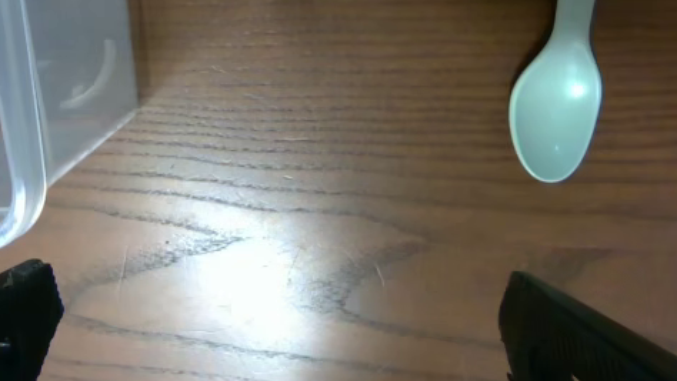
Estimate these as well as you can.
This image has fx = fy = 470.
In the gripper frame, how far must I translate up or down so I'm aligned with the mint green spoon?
0.3 inches up
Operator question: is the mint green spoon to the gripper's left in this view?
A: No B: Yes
A: No
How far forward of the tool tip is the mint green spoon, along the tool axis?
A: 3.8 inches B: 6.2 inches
A: 3.8 inches
